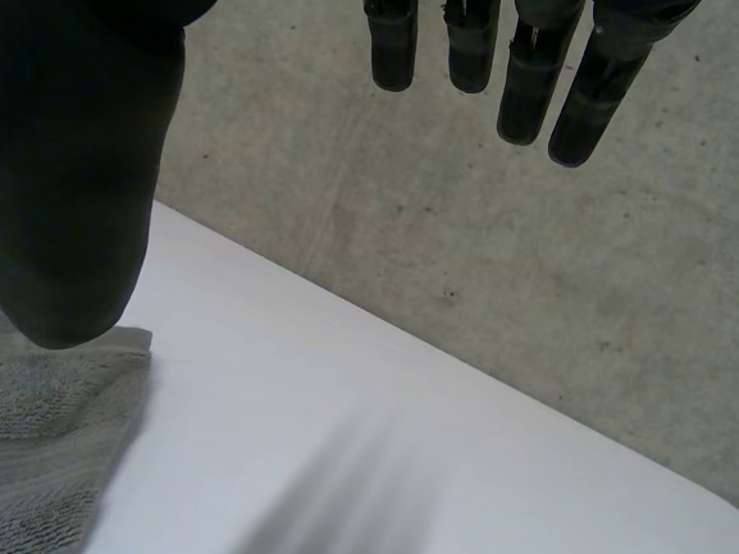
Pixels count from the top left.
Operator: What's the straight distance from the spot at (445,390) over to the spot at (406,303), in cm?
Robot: Around 14.5 centimeters
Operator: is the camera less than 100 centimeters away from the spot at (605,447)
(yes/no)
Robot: Yes
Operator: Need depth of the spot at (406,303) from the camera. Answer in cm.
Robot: Around 70.6 centimeters
